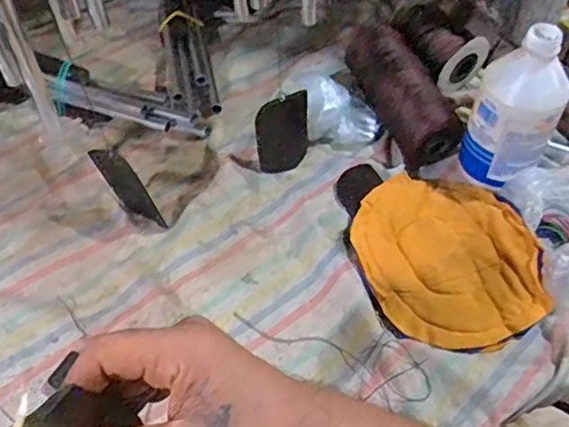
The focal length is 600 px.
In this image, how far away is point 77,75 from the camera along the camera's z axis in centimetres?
64.1

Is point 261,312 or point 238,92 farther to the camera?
point 238,92

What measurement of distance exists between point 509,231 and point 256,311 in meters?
0.229

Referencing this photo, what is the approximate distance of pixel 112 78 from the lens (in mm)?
708

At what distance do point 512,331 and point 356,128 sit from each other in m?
0.245

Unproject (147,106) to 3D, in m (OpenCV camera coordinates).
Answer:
(-0.141, -0.109, 0.619)

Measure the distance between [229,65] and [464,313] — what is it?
1.243 ft

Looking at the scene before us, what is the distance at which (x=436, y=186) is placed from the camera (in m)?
0.579

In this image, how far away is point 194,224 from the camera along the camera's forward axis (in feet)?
1.825

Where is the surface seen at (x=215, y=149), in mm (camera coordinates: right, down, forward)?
(-69, -63, 602)

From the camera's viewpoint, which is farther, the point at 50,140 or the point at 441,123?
the point at 50,140

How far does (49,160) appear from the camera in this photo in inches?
24.23

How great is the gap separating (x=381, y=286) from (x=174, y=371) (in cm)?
25.7

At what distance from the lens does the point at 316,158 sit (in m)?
0.603

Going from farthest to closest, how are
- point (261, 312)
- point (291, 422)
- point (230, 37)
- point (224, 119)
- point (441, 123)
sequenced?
1. point (230, 37)
2. point (224, 119)
3. point (441, 123)
4. point (261, 312)
5. point (291, 422)

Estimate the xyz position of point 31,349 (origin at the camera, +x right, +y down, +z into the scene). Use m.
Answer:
(-0.202, 0.109, 0.482)

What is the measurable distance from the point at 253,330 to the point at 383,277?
0.116 meters

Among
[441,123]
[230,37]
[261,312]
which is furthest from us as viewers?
[230,37]

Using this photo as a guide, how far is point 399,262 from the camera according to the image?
0.514 m

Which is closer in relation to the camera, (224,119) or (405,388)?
(405,388)

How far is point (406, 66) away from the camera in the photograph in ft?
1.962

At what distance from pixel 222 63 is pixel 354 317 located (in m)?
0.355

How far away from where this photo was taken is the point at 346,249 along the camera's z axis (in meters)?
0.523
